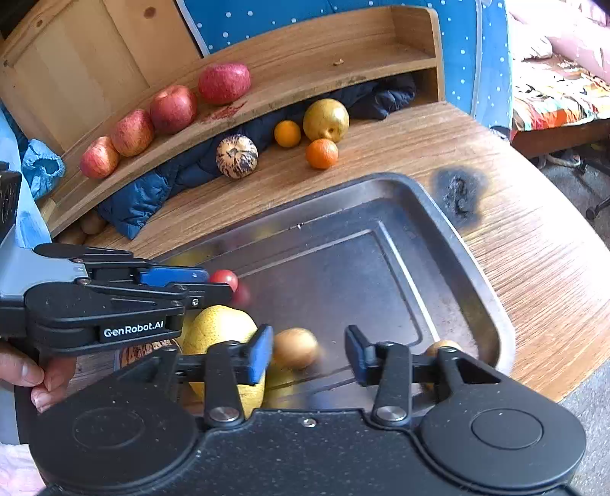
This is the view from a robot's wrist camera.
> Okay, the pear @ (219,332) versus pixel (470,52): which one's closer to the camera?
pear @ (219,332)
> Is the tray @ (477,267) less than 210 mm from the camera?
Yes
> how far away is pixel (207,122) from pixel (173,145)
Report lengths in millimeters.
51
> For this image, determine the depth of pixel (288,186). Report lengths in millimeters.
296
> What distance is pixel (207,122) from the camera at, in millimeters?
311
